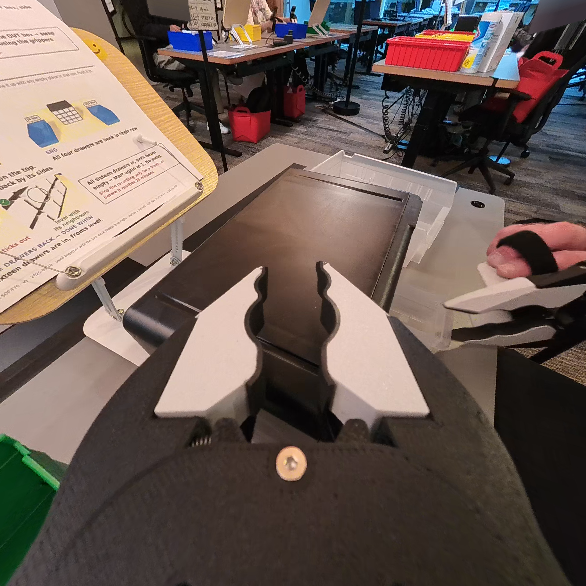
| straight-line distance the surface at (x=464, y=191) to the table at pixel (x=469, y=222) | 164mm. |
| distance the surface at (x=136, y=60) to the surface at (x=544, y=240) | 5539mm. |
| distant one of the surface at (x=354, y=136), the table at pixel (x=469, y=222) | The surface at (x=354, y=136). |
